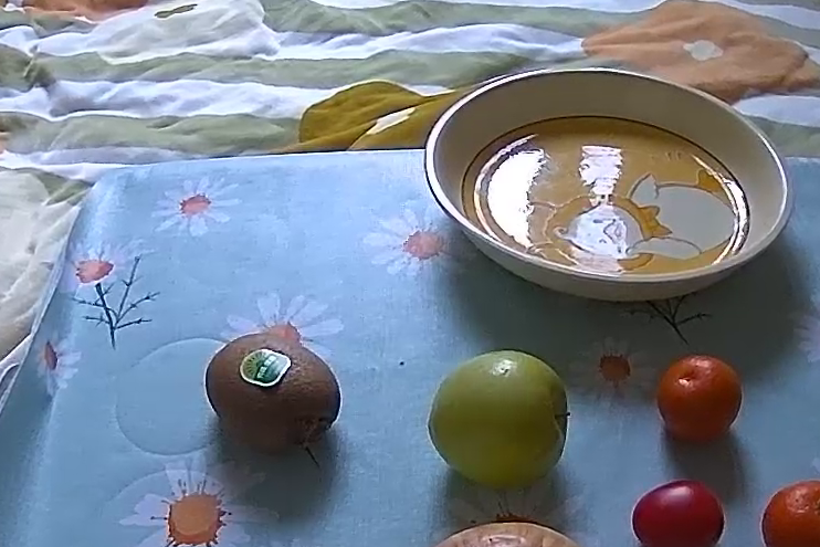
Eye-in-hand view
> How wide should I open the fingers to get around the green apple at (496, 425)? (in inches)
Maybe 2.1 in.
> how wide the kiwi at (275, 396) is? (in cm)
Best guess: 5.9 cm.
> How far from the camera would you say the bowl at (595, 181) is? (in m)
I'd estimate 0.455 m.
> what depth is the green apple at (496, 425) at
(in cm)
It's roughly 30.8 cm from the lens.
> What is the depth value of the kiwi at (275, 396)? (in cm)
About 32.8 cm from the camera.
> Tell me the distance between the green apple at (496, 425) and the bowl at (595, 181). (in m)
Approximately 0.206 m.
